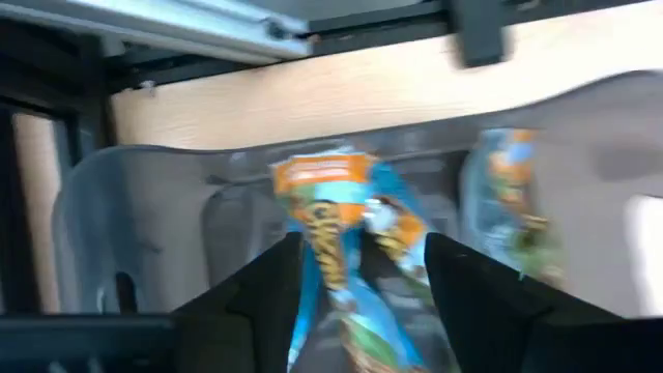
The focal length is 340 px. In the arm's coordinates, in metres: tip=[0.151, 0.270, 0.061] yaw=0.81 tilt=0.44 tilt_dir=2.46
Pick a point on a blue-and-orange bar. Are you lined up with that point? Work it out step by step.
Blue-and-orange bar: pixel (347, 244)
Going straight down, the gripper lands at: (361, 238)
Offset right in the image ≈ -0.006 m
Offset up in the image ≈ -0.002 m
Image right, in the arm's axes = (cos(yaw), sin(yaw)) = (cos(0.81), sin(0.81)) = (0.689, 0.724)
Image up, in the arm's axes = (-sin(yaw), cos(yaw)) = (-0.724, 0.689)
Move = offset right × image right + offset up × image up = -0.006 × (0.689, 0.724) + (-0.002) × (-0.724, 0.689) = (-0.003, -0.006) m
Goal = tip + move = (0.151, 0.270) + (-0.003, -0.006) = (0.148, 0.264) m
Distance to move = √((-0.003)² + (-0.006)²) = 0.007 m
Lined up (within 0.02 m)? 0.007 < 0.02, so yes
